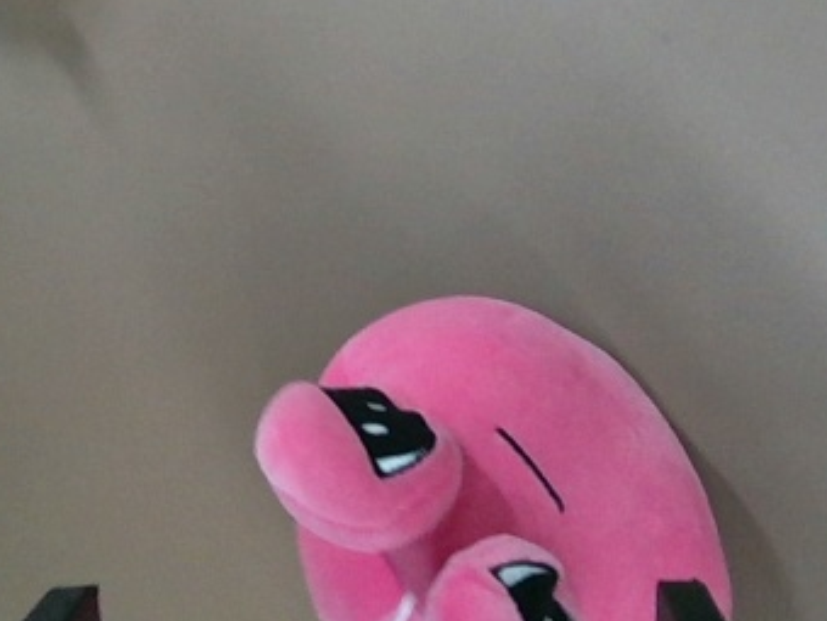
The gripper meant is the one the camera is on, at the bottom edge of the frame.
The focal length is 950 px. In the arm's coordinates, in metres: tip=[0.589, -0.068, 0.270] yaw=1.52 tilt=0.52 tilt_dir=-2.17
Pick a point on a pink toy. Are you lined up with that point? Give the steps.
Pink toy: pixel (492, 495)
Where the gripper would land: (631, 497)
Error right in the picture ≈ -0.032 m
Error up in the picture ≈ 0.004 m
Picture right, in the arm's axes = (cos(yaw), sin(yaw)) = (cos(1.52), sin(1.52)) = (0.051, 0.999)
Picture up, in the arm's axes = (-sin(yaw), cos(yaw)) = (-0.999, 0.051)
Move = error right × picture right + error up × picture up = -0.032 × (0.051, 0.999) + 0.004 × (-0.999, 0.051) = (-0.006, -0.032) m
Goal = tip + move = (0.589, -0.068) + (-0.006, -0.032) = (0.583, -0.100) m
Length of the move = √((-0.006)² + (-0.032)²) = 0.033 m
Lined up (within 0.02 m)? 0.033 ≥ 0.02, so no
